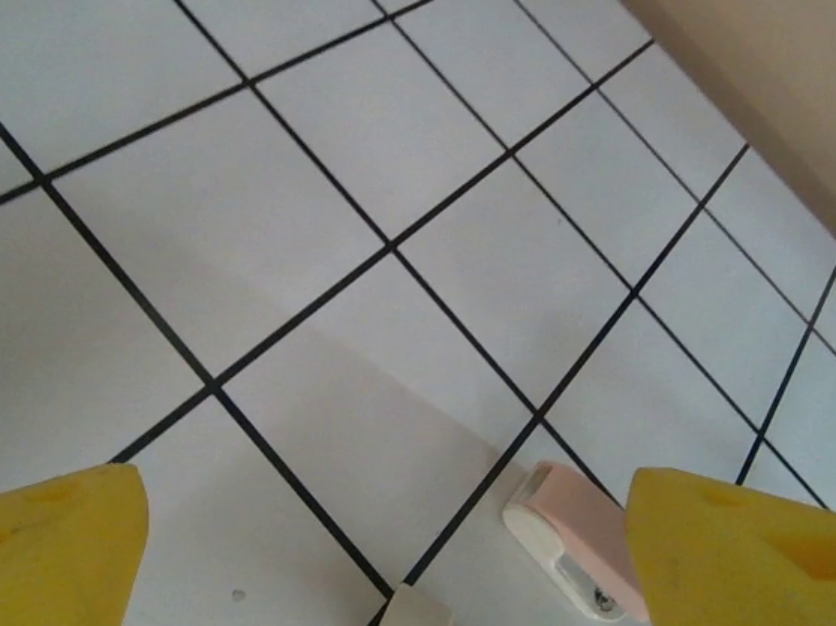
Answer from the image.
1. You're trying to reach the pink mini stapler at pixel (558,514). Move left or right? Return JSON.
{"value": "right"}
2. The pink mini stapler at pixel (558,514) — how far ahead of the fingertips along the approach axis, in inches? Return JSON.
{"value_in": 3.4}
